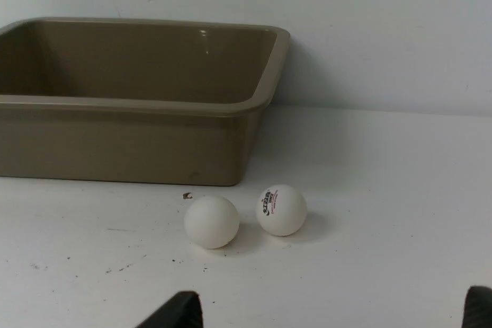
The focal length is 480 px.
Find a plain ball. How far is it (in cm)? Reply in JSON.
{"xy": [212, 216], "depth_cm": 35.1}
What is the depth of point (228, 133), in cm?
38.5
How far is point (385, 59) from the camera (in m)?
0.556
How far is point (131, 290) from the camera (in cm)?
33.6
